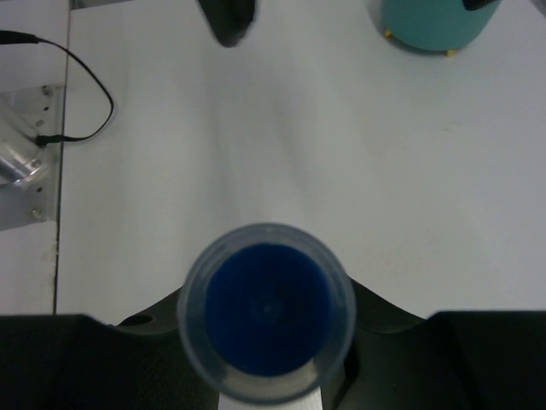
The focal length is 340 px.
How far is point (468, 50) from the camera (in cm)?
46.3
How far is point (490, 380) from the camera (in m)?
0.03
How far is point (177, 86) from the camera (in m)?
0.44
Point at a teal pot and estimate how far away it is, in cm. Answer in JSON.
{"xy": [427, 25], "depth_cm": 41.6}
